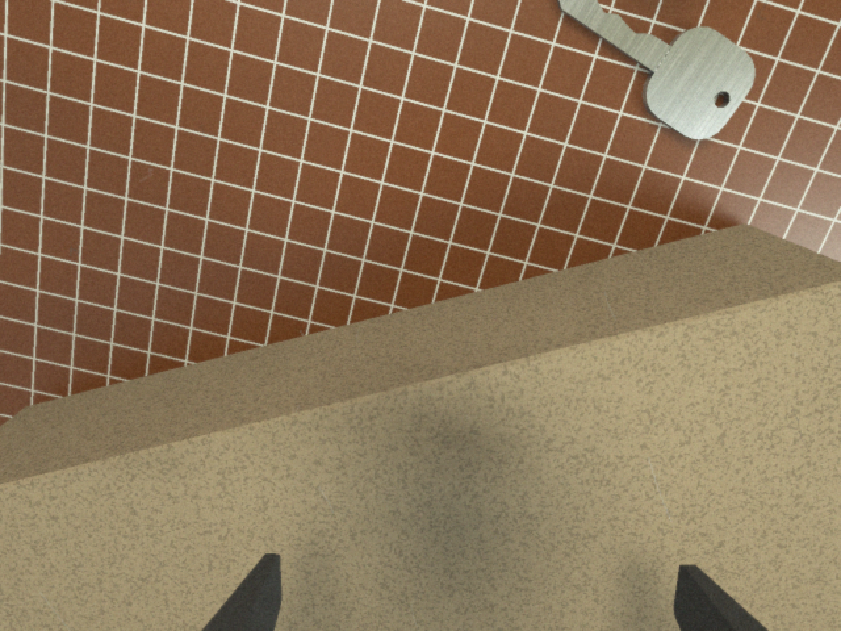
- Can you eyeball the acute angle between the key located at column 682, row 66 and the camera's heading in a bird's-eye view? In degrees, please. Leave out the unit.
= 61
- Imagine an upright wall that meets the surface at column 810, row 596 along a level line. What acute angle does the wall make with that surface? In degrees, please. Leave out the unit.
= 90
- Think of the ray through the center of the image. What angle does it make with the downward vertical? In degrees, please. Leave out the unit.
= 20
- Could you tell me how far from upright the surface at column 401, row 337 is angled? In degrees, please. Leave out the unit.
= 0
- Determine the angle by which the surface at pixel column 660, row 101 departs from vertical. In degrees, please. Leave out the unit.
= 90
